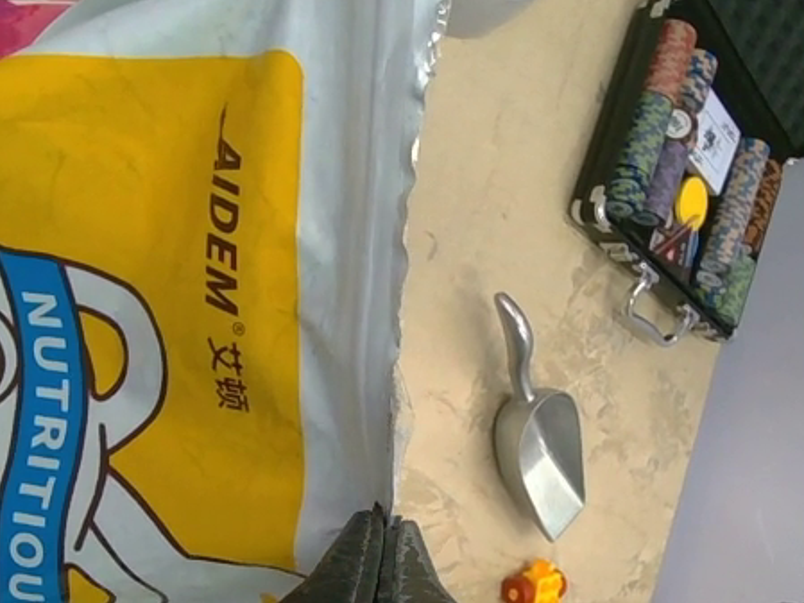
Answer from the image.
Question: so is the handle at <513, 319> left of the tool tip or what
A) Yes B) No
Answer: B

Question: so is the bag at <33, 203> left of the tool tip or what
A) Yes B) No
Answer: A

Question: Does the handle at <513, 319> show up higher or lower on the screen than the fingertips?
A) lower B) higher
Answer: B

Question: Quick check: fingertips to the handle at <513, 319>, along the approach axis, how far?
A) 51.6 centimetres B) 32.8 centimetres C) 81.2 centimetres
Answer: B

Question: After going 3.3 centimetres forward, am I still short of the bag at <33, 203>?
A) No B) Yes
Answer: B

